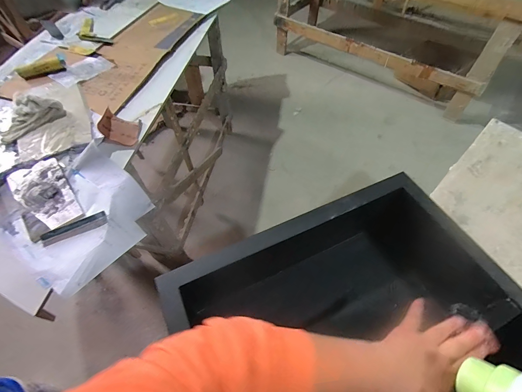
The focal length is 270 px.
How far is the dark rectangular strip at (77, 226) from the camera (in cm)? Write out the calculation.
Opposite edges: (40, 241), (106, 216)
Real span: about 16.4 cm
Span in the image = sqrt((106 - 40)^2 + (241 - 216)^2) = 71 px
Depth = focal length * real span / span in the image = 270 * 16.4 / 71 = 62.4 cm
